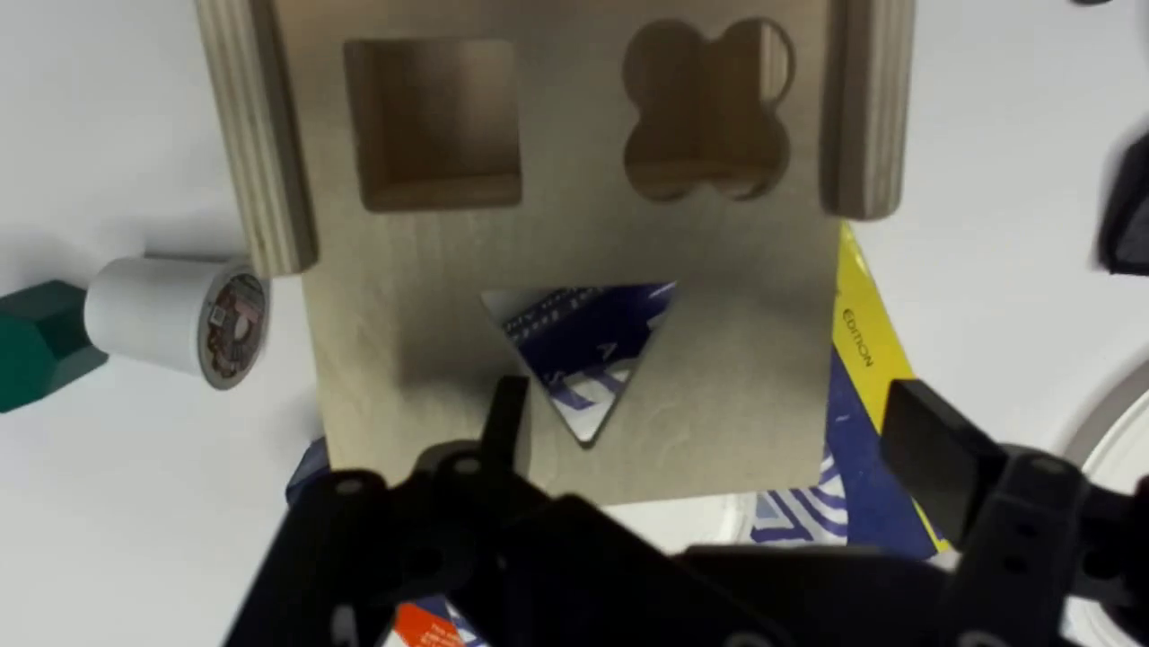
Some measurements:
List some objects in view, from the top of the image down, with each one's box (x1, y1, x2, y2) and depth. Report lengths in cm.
- wooden shape sorter box: [199, 0, 914, 504]; 16.0 cm
- green hexagonal block: [0, 281, 108, 412]; 23.3 cm
- white plate: [604, 492, 756, 554]; 27.5 cm

